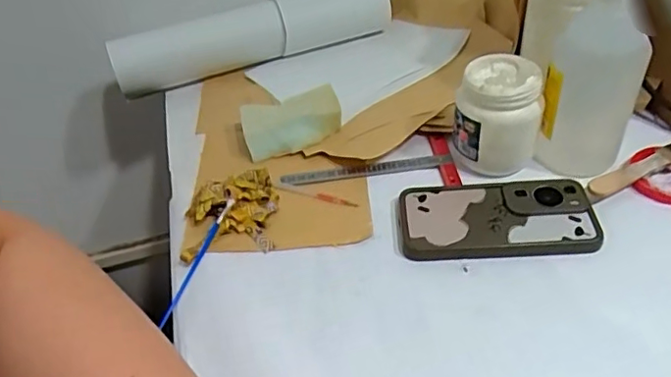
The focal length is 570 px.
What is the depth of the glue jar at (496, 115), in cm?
53.1
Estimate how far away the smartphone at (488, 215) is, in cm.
49.6
